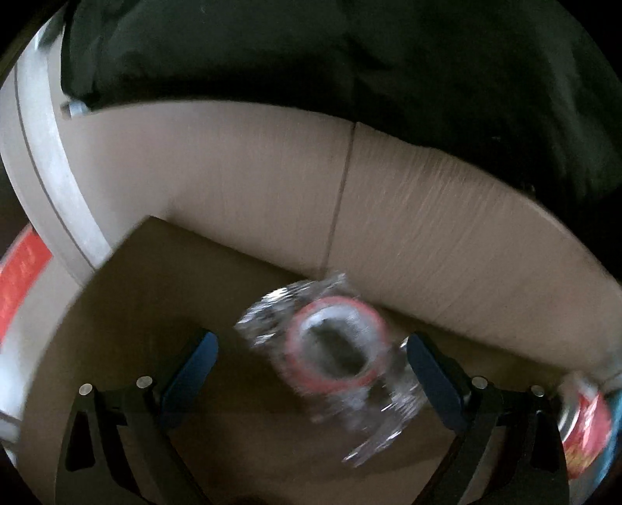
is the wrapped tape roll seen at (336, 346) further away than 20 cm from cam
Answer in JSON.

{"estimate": false}

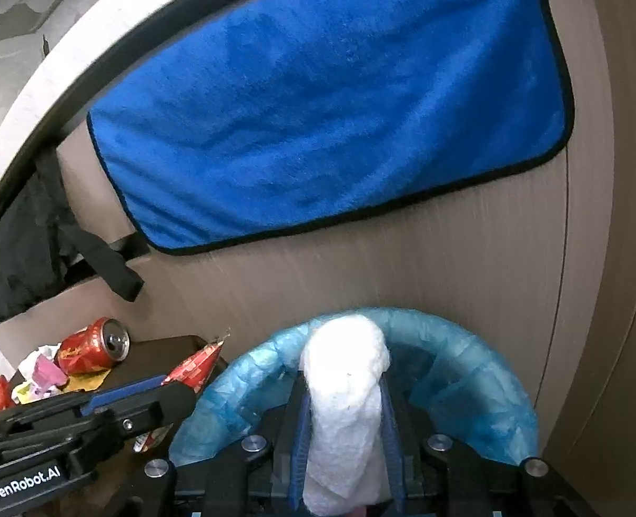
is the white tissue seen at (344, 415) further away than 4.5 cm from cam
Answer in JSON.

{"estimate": true}

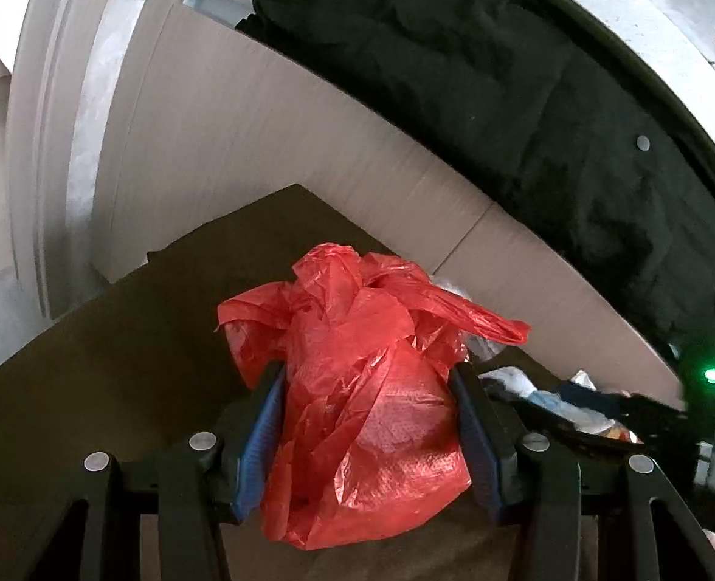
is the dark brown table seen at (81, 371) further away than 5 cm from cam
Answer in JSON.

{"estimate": true}

